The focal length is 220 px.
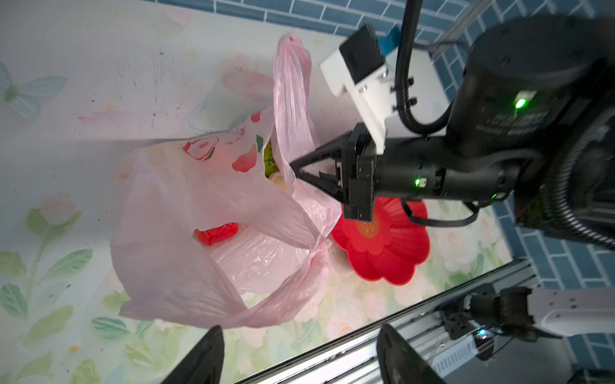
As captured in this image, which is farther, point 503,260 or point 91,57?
point 503,260

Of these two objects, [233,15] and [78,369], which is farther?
[233,15]

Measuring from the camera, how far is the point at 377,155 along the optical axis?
19.8cm

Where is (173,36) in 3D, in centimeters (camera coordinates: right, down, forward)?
(-26.6, -34.5, 45.7)

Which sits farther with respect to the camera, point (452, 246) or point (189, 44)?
point (452, 246)

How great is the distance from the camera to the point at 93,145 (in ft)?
1.169

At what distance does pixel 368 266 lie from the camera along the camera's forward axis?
0.439 meters

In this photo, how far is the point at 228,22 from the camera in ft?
1.682

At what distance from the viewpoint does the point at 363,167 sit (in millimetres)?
187

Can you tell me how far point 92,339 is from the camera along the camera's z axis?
0.967 feet

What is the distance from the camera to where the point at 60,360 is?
0.279 meters

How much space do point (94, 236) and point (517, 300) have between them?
0.735 m

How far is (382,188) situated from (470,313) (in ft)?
1.576

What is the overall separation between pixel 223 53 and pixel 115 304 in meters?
0.499

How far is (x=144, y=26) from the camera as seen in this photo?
44.2 cm

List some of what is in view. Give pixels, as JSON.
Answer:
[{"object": "plastic bag", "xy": [167, 253]}, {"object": "red fruit", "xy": [216, 233]}]

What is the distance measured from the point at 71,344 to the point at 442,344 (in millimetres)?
656

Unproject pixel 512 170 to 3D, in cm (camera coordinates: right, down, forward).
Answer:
(15.6, -2.7, 15.7)
